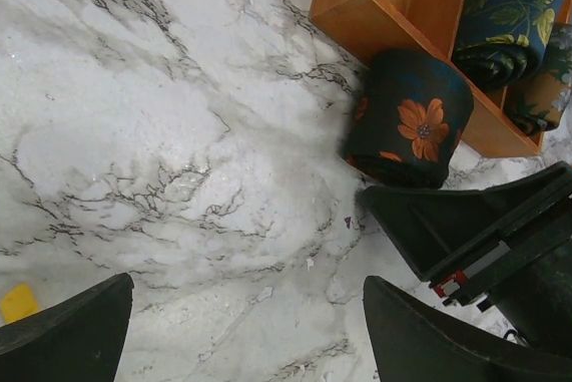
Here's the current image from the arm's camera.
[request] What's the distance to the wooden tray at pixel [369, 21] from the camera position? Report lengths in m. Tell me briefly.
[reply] Depth: 0.239 m.
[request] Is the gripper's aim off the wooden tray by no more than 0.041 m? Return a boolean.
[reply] False
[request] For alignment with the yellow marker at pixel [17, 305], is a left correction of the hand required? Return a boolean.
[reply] True
